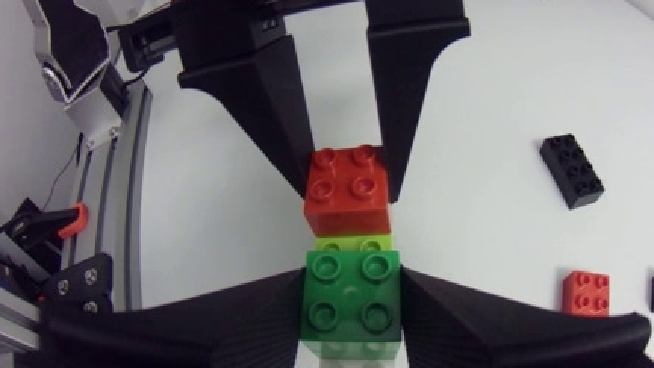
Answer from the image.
What's the depth of the green brick at (351, 293) in this frame?
A. 16.4 cm B. 10.5 cm
B
How far into the scene is the point at (105, 293), counting from the camera?
A. 40.4 cm B. 21.6 cm
B
Is the gap between the camera and the point at (371, 140) smaller than 20 cm?
A. No B. Yes
A
Estimate the real-world distance between the green brick at (351, 293) and the point at (335, 121).
A. 5.4 cm B. 11.5 cm C. 2.5 cm D. 24.5 cm
D
